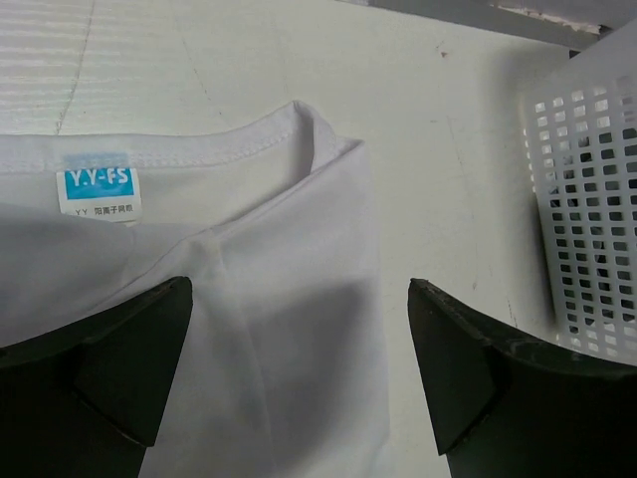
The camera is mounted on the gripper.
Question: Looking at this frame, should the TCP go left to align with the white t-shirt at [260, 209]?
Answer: Yes

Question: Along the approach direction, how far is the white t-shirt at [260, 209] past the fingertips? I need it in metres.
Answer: 0.036 metres

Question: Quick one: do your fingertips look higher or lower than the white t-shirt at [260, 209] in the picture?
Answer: Lower

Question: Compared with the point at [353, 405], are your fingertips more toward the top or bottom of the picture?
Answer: Top

